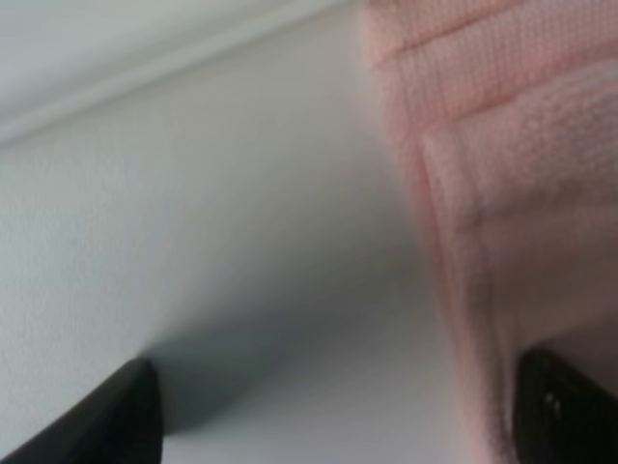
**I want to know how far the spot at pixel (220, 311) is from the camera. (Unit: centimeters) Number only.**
11.1

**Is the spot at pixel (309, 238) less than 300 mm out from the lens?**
Yes.

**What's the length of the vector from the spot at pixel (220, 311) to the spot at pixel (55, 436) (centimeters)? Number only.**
3.8

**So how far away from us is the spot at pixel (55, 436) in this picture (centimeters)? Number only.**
7.8

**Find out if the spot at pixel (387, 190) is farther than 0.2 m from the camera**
No.

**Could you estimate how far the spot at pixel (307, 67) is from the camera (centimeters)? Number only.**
10.0

